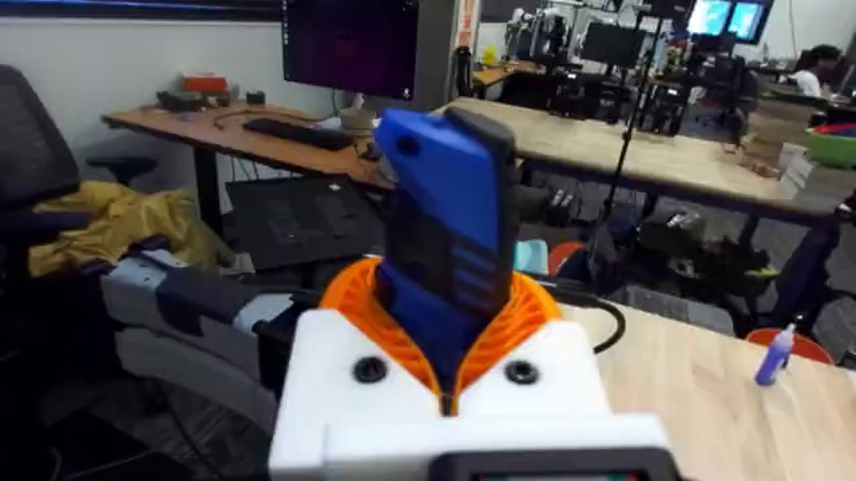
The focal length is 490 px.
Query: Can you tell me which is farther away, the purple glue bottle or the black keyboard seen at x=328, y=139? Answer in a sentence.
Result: That would be the black keyboard.
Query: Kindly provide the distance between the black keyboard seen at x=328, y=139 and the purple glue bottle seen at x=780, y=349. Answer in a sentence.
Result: It's about 145.6 cm.
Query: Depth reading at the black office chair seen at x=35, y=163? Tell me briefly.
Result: Somewhere near 139.5 cm.
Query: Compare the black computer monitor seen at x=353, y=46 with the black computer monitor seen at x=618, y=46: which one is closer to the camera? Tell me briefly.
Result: Should be the black computer monitor seen at x=353, y=46.
